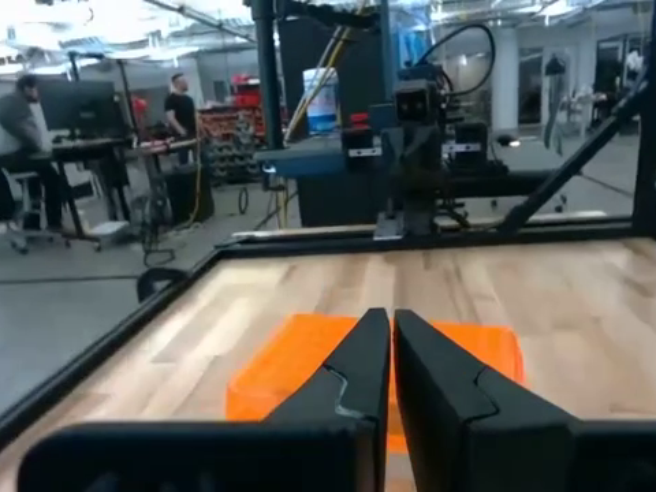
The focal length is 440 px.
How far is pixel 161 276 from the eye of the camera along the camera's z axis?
671mm

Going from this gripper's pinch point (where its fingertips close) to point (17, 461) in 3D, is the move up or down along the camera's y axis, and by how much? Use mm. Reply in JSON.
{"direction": "down", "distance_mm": 142}

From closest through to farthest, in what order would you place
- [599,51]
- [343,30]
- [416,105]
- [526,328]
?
[526,328]
[416,105]
[343,30]
[599,51]

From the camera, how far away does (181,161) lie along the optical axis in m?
3.895

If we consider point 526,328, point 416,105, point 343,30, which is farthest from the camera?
point 343,30

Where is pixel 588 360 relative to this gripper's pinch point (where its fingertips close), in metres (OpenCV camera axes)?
(0.223, 0.084, 0.281)

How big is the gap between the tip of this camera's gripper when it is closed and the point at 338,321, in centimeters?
29.8

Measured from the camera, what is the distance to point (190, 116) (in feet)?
13.082

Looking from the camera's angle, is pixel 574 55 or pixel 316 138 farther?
pixel 574 55

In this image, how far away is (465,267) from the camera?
0.625 metres

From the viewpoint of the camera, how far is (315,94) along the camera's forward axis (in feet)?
4.364

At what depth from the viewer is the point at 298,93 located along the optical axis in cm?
137.8

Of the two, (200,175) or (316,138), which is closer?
(316,138)

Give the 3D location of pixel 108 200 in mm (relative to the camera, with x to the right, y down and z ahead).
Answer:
(-1792, -376, 3700)

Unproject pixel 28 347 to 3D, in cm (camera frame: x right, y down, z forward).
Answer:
(-146.7, 49.9, 221.6)

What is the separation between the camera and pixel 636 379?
0.360m

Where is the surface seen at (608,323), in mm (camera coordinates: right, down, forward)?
(295, 81, 447)

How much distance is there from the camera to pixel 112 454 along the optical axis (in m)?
0.036

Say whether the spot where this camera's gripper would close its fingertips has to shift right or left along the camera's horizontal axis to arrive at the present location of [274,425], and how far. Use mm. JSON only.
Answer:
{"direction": "left", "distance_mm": 20}

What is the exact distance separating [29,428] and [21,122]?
3872 mm

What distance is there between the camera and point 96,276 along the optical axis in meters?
3.017

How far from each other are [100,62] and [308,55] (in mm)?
3547

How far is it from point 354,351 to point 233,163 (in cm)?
412.0

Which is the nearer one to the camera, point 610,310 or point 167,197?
point 610,310

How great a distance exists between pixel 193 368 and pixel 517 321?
34.2 cm

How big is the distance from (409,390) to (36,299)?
127.33 inches

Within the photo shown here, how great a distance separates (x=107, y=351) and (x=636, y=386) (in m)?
0.507
